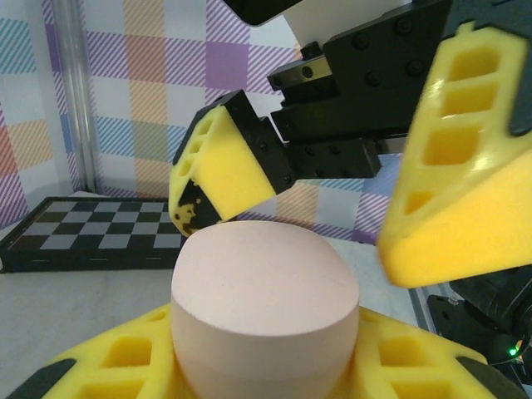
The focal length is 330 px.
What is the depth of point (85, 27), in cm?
67.8
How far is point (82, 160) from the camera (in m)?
0.774
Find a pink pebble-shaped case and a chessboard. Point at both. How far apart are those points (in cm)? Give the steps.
Pink pebble-shaped case: at (264, 294), depth ≈ 5.9 cm
Chessboard: at (71, 233), depth ≈ 51.2 cm
Gap across the image ≈ 30.3 cm
Depth gap = 51.2 - 5.9 = 45.3 cm
Total distance = √(gap across the image² + depth gap²) = √(30.3² + 45.3²) = 54.5 cm
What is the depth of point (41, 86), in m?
0.653
